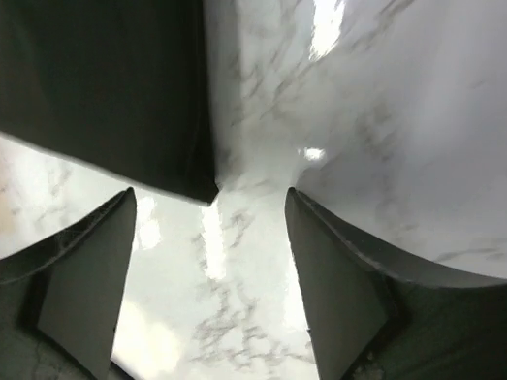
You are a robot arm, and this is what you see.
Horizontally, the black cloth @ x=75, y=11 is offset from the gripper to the left.
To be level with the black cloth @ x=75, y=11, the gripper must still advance 69 mm.
